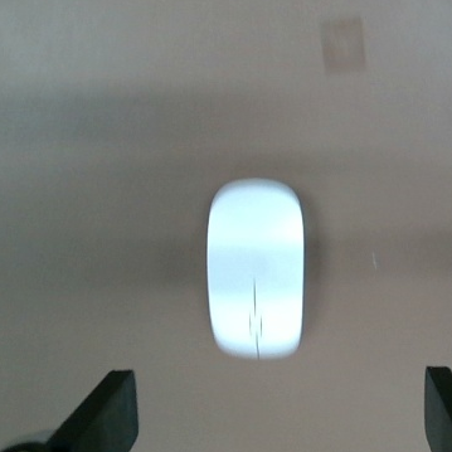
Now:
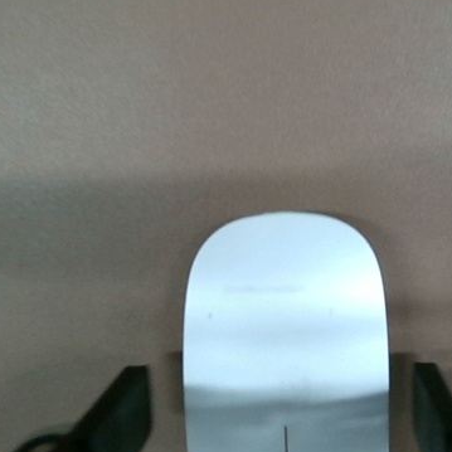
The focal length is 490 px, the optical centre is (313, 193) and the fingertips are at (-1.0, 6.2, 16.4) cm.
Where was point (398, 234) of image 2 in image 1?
[315, 198]
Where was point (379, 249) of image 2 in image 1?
[304, 207]
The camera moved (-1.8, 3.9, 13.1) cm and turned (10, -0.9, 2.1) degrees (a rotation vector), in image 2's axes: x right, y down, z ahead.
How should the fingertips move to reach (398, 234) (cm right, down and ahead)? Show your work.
Same point in image 1: (315, 198)
Lens distortion: small
With the camera's turn undone = (315, 198) rotated by (-10, 0.9, -2.1) degrees = (325, 284)
Disparity in x = 325 - 398 = -73 px
Pixels from centre = 325 - 313 = 12 px
Depth = (focal length * move right - pixels from centre * move ahead) / disparity = (490 * (-1.8) - 12 * 13.1) / (-73) = (-882 - 157.2) / (-73) = -1039.2 / (-73) = 14.2 cm
Right of the camera = (x - centre x) * depth / focal length = (398 - 313) * 14.2 / 490 = 2.5 cm
Down from the camera = (y - centre y) * depth / focal length = (234 - 193) * 14.2 / 490 = 1.2 cm
From the fingertips = (right, down, depth) - fingertips = (2.5, 1.2, 14.2) - (-1.0, 6.2, 16.4) = (3.5, -5.0, -2.2) cm
If I closed now, would that point be between the fingertips? no
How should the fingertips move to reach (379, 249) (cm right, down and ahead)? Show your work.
Same point in image 1: (304, 207)
Lens distortion: small
With the camera's turn undone = (304, 207) rotated by (-10, 0.9, -2.1) degrees = (314, 294)
Disparity in x = 314 - 379 = -65 px
Pixels from centre = 314 - 313 = 1 px
Depth = (focal length * move right - pixels from centre * move ahead) / disparity = (490 * (-1.8) - 1 * 13.1) / (-65) = (-882 - 13.1) / (-65) = -895.1 / (-65) = 13.8 cm
Right of the camera = (x - centre x) * depth / focal length = (379 - 313) * 13.8 / 490 = 1.9 cm
Down from the camera = (y - centre y) * depth / focal length = (249 - 193) * 13.8 / 490 = 1.6 cm
From the fingertips = (right, down, depth) - fingertips = (1.9, 1.6, 13.8) - (-1.0, 6.2, 16.4) = (2.9, -4.6, -2.6) cm
If I closed now, would that point be between the fingertips? no
